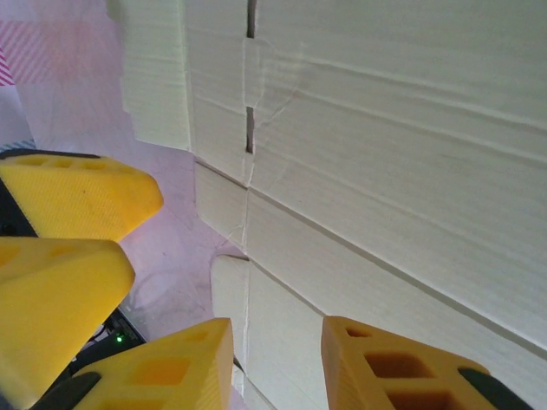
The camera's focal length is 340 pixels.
Q: depth of the spot at (523, 244)
A: 87 millimeters.
Q: Compared with the spot at (507, 188), is the spot at (94, 136) closer to the camera?
A: Nope.
Q: Give the depth of the spot at (448, 185) relative to the camera.
A: 96 millimeters.
Q: Checking: how far is the spot at (61, 263) from the spot at (448, 185)?
A: 104 millimeters.
Q: Say how far the spot at (507, 188) is from the spot at (94, 136).
A: 311 millimeters.
